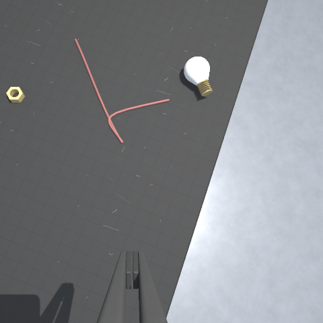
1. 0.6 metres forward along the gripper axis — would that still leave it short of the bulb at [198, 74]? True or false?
False
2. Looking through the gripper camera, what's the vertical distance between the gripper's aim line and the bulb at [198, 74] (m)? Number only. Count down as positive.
-0.080
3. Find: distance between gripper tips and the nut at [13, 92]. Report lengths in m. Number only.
0.331
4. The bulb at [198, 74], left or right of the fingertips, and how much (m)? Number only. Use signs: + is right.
0.092
